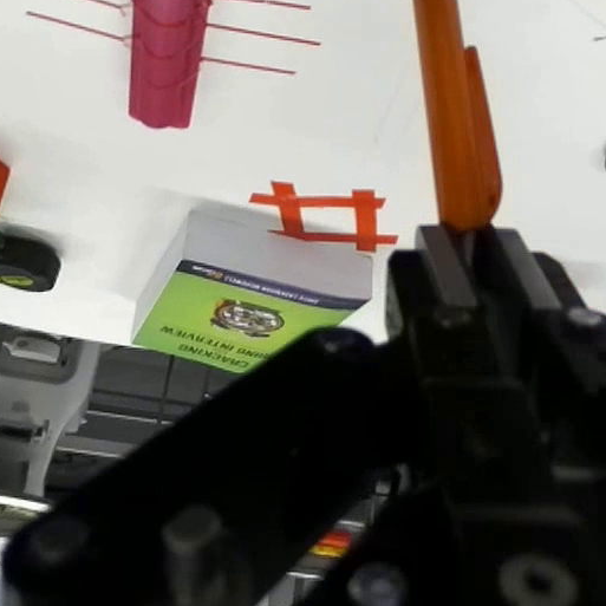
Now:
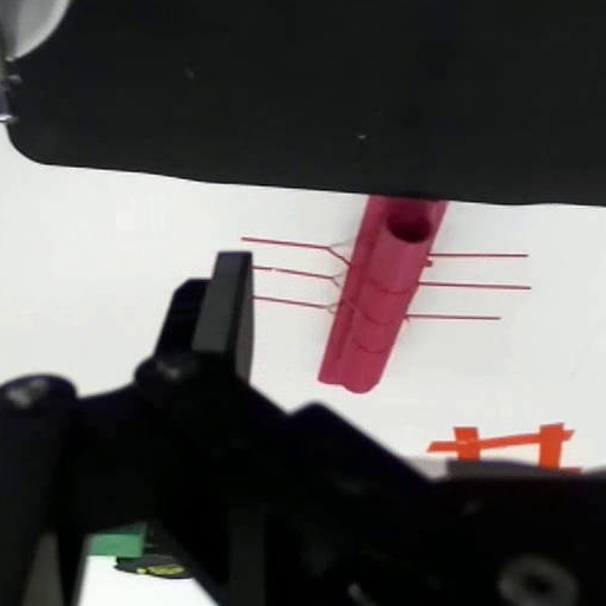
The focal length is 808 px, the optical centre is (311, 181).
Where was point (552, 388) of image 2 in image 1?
[356, 151]
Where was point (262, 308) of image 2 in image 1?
[59, 32]
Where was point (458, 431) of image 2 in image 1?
[276, 186]
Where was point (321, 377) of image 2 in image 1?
[130, 112]
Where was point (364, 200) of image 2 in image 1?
out of view
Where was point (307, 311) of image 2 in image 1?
[103, 41]
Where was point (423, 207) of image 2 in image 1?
out of view
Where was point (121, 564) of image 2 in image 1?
out of view
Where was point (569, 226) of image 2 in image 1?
out of view
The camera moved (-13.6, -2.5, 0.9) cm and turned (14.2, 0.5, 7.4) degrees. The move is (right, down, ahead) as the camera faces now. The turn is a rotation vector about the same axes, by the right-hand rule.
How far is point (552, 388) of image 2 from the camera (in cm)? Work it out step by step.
In image 1: (356, 151)
Lens distortion: small
Corrected for the turn = (356, 151) rotated by (-14.2, -0.5, -7.4) degrees = (359, 348)
Parallax in x = 359 − 552 = -193 px
Pixels from centre = 359 − 311 = 48 px
Depth = (focal length × move right − pixels from centre × move ahead) ÷ parallax = (808 × (-13.6) − 48 × 0.9) ÷ (-193) = (-10988.8 − 43.2) ÷ (-193) = -11032 ÷ (-193) = 57.2 cm
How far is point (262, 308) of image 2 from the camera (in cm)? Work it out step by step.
In image 1: (59, 32)
Lens distortion: small
Corrected for the turn = (59, 32) rotated by (-14.2, -0.5, -7.4) degrees = (50, 267)
Parallax in x = 50 − 262 = -212 px
Pixels from centre = 50 − 311 = -261 px
Depth = (focal length × move right − pixels from centre × move ahead) ÷ parallax = (808 × (-13.6) − (-261) × 0.9) ÷ (-212) = (-10988.8 − (-234.9)) ÷ (-212) = -10753.9 ÷ (-212) = 50.7 cm
